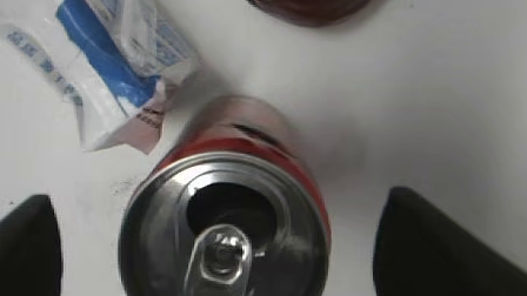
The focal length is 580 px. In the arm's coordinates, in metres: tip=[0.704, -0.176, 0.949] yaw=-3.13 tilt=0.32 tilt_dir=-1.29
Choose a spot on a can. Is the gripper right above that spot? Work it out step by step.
Can: at (225, 240)
Where the gripper would land: (227, 207)
Offset right in the image ~ -0.001 m
Offset up in the image ~ -0.008 m
Image right, in the arm's axes = (cos(yaw), sin(yaw)) = (cos(-3.13), sin(-3.13)) = (-1.000, -0.012)
Image up, in the arm's axes = (-sin(yaw), cos(yaw)) = (0.012, -1.000)
Move = offset right * image right + offset up * image up = -0.001 * (-1.000, -0.012) + (-0.008) * (0.012, -1.000) = (0.001, 0.008) m
Target = tip + move = (0.704, -0.176) + (0.001, 0.008) = (0.705, -0.168) m
Length of the move = sqrt(0.001**2 + 0.008**2) = 0.008 m
Lined up (within 0.02 m)? 0.008 < 0.02, so yes
